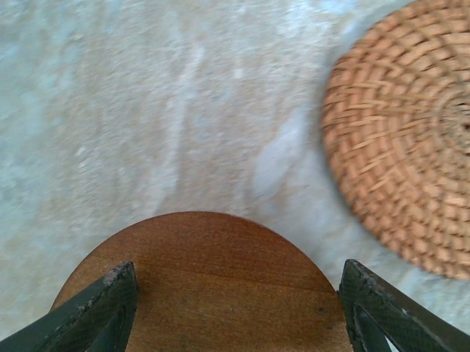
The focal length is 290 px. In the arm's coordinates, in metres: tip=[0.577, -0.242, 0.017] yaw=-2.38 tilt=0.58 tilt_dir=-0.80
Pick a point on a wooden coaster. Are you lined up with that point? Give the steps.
Wooden coaster: at (224, 284)
Going straight down, the gripper lands at: (238, 276)
Offset right in the image ≈ -0.005 m
Offset up in the image ≈ -0.002 m
Image right, in the arm's axes = (cos(yaw), sin(yaw)) = (cos(-2.38), sin(-2.38)) = (-0.724, -0.690)
Image up, in the arm's axes = (-sin(yaw), cos(yaw)) = (0.690, -0.724)
Move = offset right × image right + offset up × image up = -0.005 × (-0.724, -0.690) + (-0.002) × (0.690, -0.724) = (0.002, 0.005) m
Target = tip + move = (0.577, -0.242) + (0.002, 0.005) = (0.579, -0.237) m
Distance to move = √(0.002² + 0.005²) = 0.005 m
Lined up (within 0.02 m)? 0.005 < 0.02, so yes
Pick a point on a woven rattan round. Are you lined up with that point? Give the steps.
Woven rattan round: at (397, 102)
Going straight down, the gripper lands at: (238, 276)
Offset right in the image ≈ 0.059 m
Offset up in the image ≈ 0.061 m
Image right, in the arm's axes = (cos(yaw), sin(yaw)) = (cos(-2.38), sin(-2.38)) = (-0.724, -0.690)
Image up, in the arm's axes = (-sin(yaw), cos(yaw)) = (0.690, -0.724)
Move = offset right × image right + offset up × image up = 0.059 × (-0.724, -0.690) + 0.061 × (0.690, -0.724) = (-0.001, -0.085) m
Target = tip + move = (0.577, -0.242) + (-0.001, -0.085) = (0.576, -0.327) m
Distance to move = √((-0.001)² + (-0.085)²) = 0.085 m
Lined up (within 0.02 m)? 0.085 ≥ 0.02, so no
